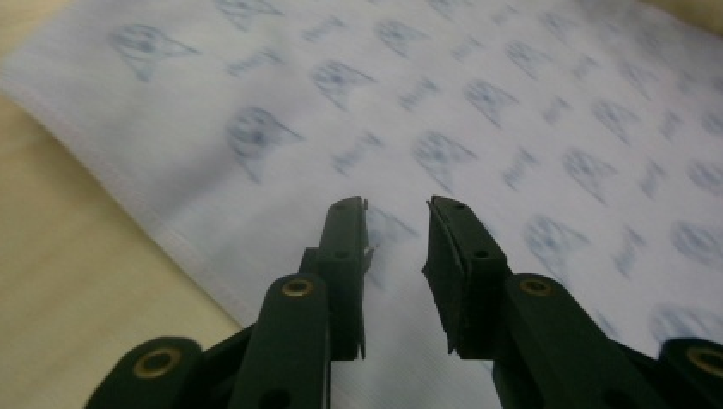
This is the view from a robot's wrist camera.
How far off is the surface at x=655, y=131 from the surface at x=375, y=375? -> Approx. 24.7 centimetres
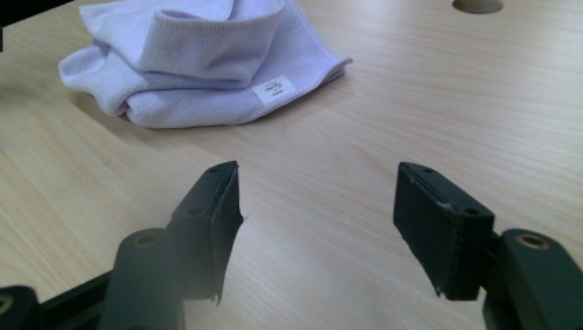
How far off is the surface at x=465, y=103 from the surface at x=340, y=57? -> Approx. 12.0 centimetres
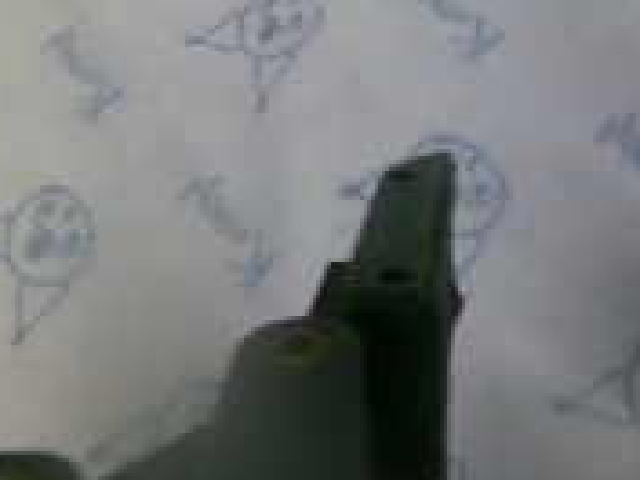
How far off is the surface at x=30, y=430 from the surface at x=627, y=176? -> Approx. 11.6 centimetres
